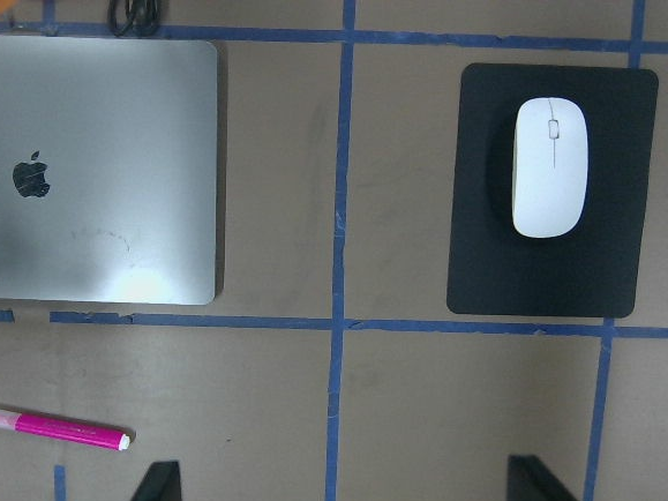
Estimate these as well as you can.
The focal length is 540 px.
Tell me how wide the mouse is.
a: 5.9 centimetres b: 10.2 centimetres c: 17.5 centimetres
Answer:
a
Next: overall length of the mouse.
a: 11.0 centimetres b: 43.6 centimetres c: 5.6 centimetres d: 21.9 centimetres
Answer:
a
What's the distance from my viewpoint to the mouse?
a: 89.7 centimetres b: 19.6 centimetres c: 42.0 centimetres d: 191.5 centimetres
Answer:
c
